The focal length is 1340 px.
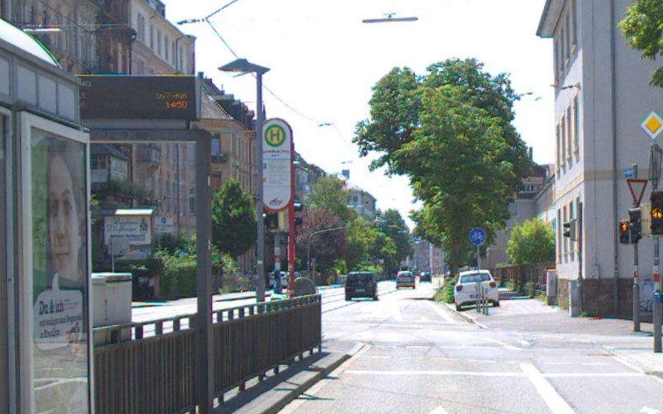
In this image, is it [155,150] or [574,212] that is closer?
[155,150]

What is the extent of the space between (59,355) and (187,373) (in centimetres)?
435

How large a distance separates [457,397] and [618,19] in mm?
24740

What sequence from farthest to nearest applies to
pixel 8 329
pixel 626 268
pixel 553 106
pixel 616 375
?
1. pixel 553 106
2. pixel 626 268
3. pixel 616 375
4. pixel 8 329

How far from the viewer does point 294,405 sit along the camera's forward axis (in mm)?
15826

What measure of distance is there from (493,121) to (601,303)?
104 feet

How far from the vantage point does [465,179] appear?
67.5 metres

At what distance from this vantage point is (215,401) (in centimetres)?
1347

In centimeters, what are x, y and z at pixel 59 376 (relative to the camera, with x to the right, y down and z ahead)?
(-164, 98, 836)

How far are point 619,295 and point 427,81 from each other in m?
39.4

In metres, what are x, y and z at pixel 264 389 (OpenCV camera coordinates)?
(-0.83, 2.14, 16.70)

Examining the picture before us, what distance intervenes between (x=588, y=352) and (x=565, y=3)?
20921 mm

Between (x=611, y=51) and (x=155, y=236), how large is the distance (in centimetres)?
3995

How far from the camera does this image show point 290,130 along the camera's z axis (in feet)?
69.9

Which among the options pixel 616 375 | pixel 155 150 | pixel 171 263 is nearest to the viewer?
pixel 155 150

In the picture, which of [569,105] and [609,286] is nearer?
[609,286]

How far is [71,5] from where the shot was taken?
8120cm

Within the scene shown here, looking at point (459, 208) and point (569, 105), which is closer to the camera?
point (569, 105)

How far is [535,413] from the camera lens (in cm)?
1468

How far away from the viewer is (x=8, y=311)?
25.3 feet

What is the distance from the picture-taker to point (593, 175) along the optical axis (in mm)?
39361

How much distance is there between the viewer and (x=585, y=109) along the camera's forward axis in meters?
39.5

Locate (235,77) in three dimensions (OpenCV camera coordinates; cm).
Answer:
(-127, -165, 1846)
